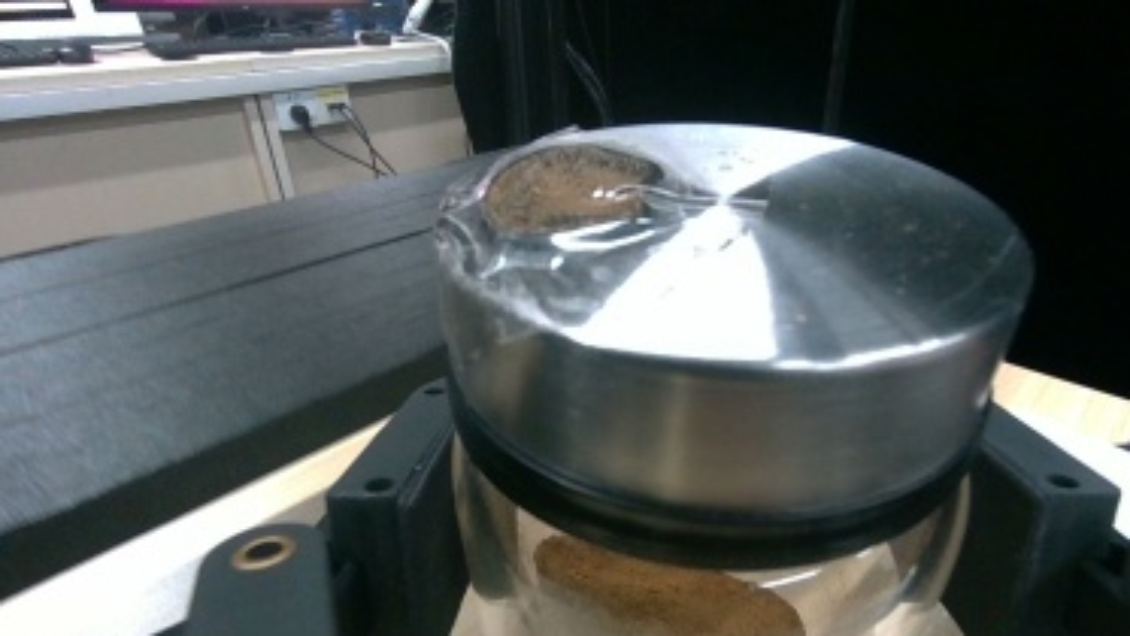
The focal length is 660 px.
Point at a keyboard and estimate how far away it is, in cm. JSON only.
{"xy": [246, 43], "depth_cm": 150.0}
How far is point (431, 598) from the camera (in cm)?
7.7
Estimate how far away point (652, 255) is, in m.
0.062
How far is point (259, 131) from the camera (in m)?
1.415
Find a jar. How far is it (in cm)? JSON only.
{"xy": [734, 292], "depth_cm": 5.8}
